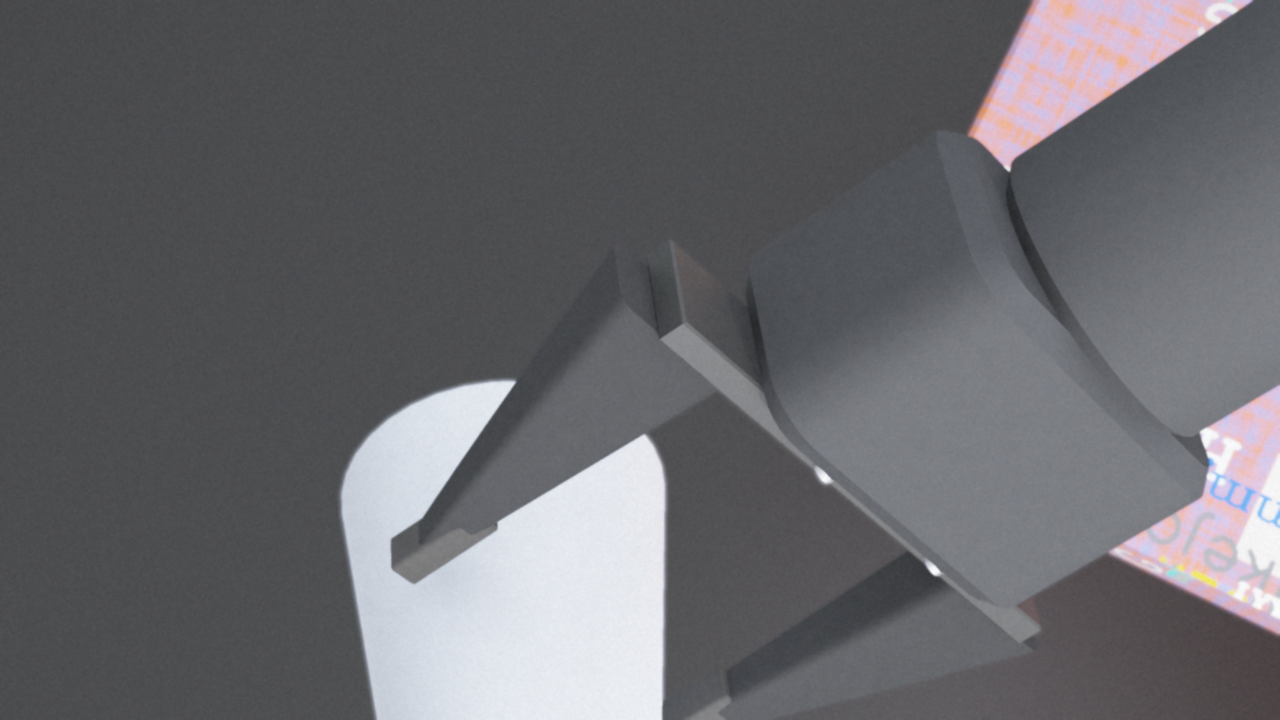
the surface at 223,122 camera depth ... 179.7 centimetres
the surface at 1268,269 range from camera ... 39.4 centimetres
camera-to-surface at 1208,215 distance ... 39.5 centimetres
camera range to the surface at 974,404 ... 41.2 centimetres
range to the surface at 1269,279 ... 39.5 centimetres
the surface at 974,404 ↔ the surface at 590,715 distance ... 9.3 centimetres
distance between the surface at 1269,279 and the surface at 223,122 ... 146.9 centimetres
